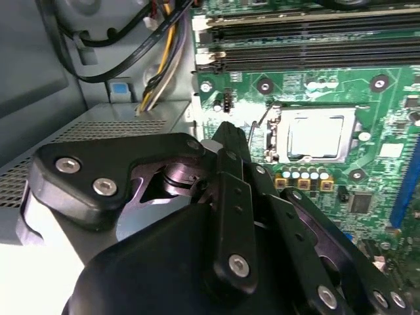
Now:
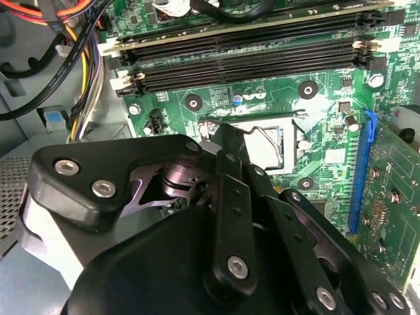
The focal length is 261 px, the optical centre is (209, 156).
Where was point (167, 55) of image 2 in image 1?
[252, 37]
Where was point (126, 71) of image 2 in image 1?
[207, 48]
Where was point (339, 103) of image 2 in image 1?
[407, 99]
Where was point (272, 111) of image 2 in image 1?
[339, 101]
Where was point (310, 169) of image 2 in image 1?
[364, 161]
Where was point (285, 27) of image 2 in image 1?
[373, 20]
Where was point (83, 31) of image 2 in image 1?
[178, 6]
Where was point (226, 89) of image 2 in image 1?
[299, 76]
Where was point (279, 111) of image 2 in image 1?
[346, 101]
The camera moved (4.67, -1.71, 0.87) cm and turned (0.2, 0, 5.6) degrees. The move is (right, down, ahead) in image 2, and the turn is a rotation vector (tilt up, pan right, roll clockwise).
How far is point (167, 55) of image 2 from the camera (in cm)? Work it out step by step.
Same point in image 1: (252, 37)
Lens distortion: small
With the camera's turn undone = (252, 37) rotated by (-0.2, 0, -5.6) degrees = (240, 34)
Disparity in x = 240 - 167 = 73 px
Pixels from centre = 240 - 209 = 31 px
Depth = (focal length × move right - pixels from centre × move ahead) / disparity = (261 × 4.67 - 31 × 0.87) / 73 = (1218.87 - 26.97) / 73 = 1191.9 / 73 = 16.3 cm
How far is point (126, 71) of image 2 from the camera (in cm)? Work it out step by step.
Same point in image 1: (207, 48)
Lens distortion: small
With the camera's turn undone = (207, 48) rotated by (-0.2, 0, -5.6) degrees = (197, 50)
Disparity in x = 197 - 126 = 71 px
Pixels from centre = 197 - 209 = -12 px
Depth = (focal length × move right - pixels from centre × move ahead) / disparity = (261 × 4.67 - (-12) × 0.87) / 71 = (1218.87 - (-10.44)) / 71 = 1229.31 / 71 = 17.3 cm
